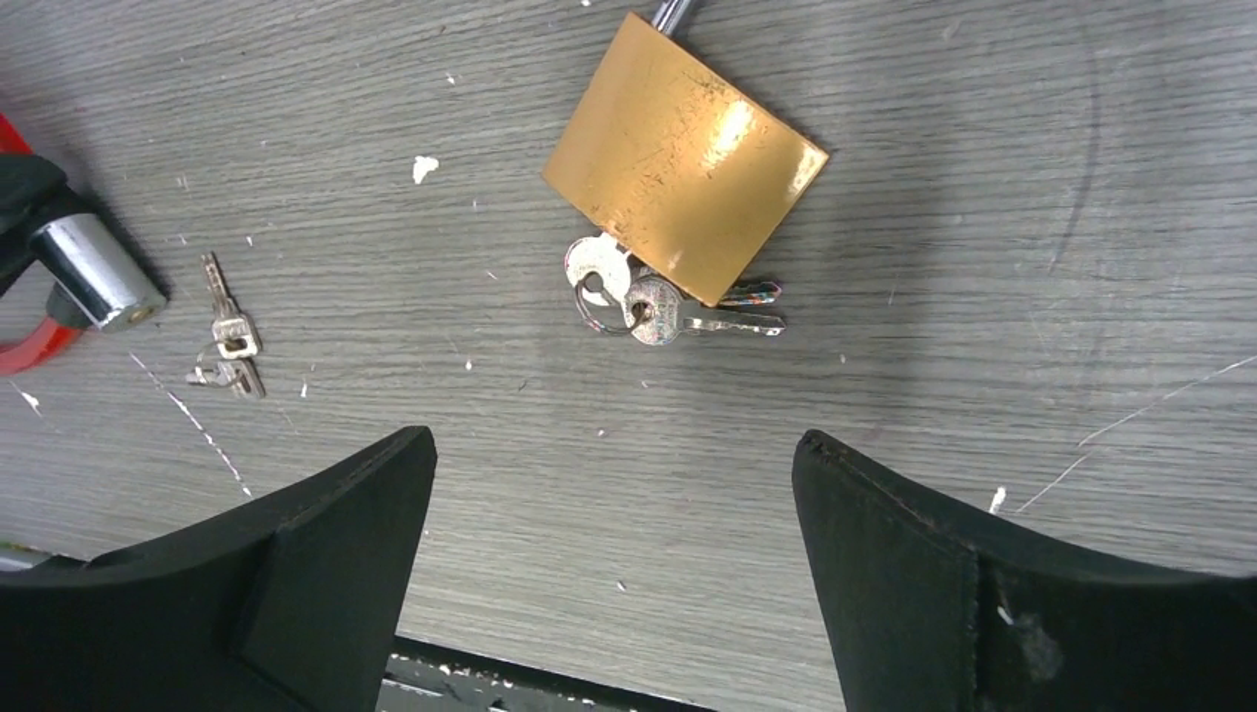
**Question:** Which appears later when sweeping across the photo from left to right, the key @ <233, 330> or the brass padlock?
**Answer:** The brass padlock.

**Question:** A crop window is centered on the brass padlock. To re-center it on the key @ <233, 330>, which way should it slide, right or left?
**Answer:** Left.

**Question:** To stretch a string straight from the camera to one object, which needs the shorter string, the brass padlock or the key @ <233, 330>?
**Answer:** The brass padlock.

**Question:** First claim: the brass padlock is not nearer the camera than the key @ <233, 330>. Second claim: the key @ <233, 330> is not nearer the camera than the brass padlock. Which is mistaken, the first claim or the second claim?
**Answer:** The first claim.

